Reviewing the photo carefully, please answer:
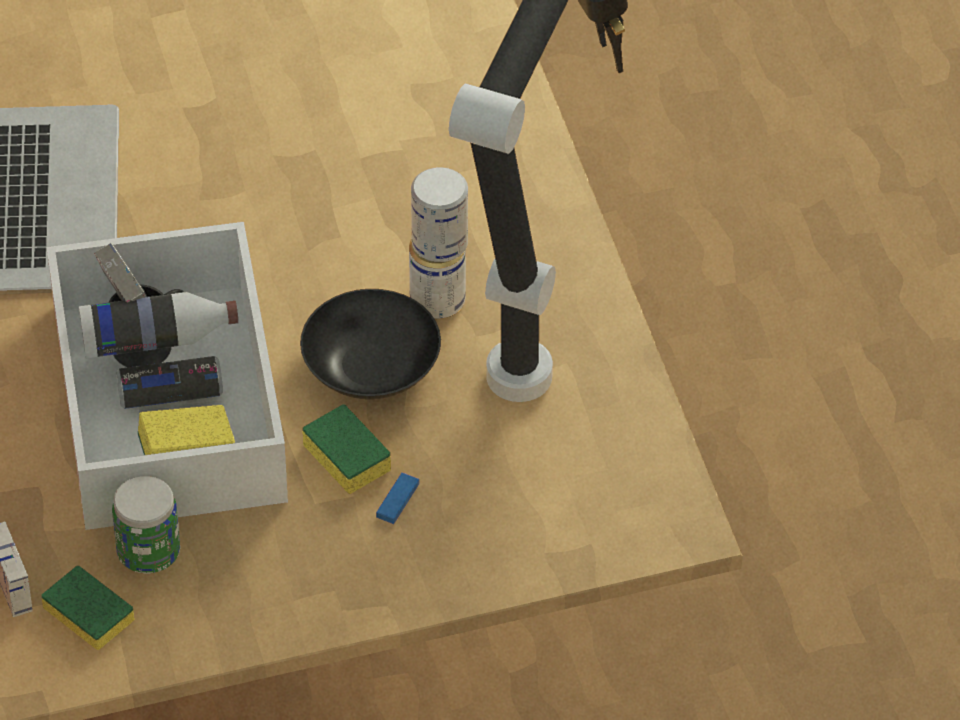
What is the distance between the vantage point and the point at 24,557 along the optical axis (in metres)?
5.10

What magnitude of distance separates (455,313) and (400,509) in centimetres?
34.1

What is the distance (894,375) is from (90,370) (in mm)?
1500

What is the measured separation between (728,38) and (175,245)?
1683mm

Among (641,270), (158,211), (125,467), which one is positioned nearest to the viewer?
(125,467)

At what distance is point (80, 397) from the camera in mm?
5266

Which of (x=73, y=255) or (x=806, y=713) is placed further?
(x=806, y=713)

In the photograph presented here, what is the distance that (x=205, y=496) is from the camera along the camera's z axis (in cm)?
512.0

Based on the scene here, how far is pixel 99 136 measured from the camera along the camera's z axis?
555.5 centimetres

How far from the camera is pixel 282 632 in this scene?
5.03 meters

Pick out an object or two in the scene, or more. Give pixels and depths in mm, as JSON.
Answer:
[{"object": "block", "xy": [397, 498], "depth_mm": 5146}, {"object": "box", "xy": [119, 274], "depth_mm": 5200}]

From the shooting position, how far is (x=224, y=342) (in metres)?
5.33

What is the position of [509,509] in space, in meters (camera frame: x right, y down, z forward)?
(0.038, 0.191, 5.151)

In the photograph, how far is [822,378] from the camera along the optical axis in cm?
625.0

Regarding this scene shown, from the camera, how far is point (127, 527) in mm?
5018

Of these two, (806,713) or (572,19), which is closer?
(806,713)

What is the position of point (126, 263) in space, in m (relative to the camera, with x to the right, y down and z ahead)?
(-0.466, -0.127, 5.314)

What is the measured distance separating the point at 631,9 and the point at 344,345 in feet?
5.30
